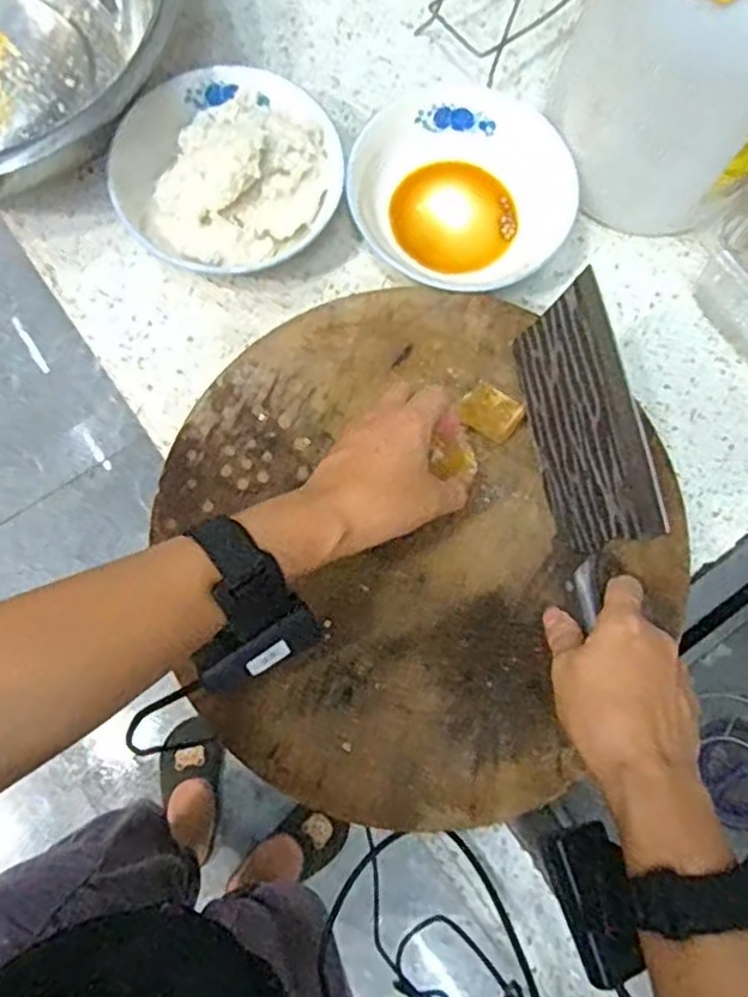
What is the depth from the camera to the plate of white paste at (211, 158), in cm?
60.2
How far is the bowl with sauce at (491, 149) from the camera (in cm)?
62.5
